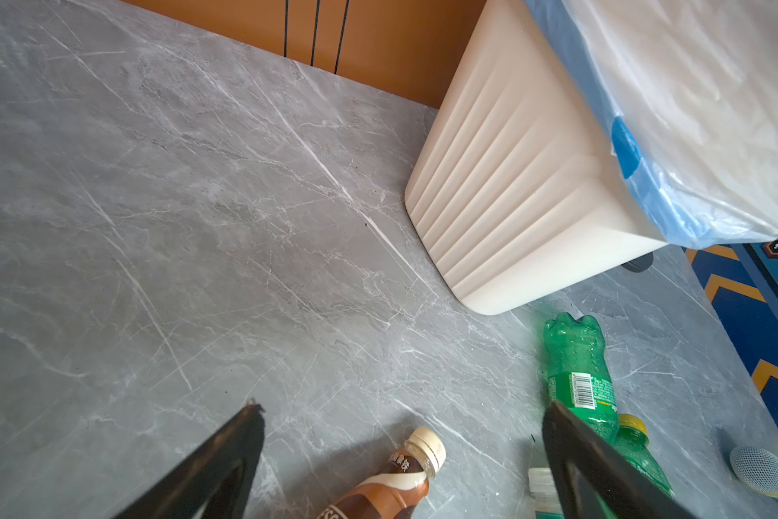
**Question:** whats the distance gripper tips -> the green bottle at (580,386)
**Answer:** approximately 11.0 inches

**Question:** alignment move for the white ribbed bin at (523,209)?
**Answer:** right by 3.7 inches, up by 0.6 inches

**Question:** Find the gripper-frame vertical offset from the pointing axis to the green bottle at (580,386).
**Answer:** down by 6.1 inches

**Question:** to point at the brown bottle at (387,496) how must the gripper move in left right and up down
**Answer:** left by 0.4 inches, down by 5.7 inches

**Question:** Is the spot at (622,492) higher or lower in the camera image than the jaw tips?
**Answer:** lower

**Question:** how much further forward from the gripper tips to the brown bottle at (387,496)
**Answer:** approximately 2.0 inches

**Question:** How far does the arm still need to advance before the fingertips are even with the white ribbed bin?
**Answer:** approximately 6.0 inches

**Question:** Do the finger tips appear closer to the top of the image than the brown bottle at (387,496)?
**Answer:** yes

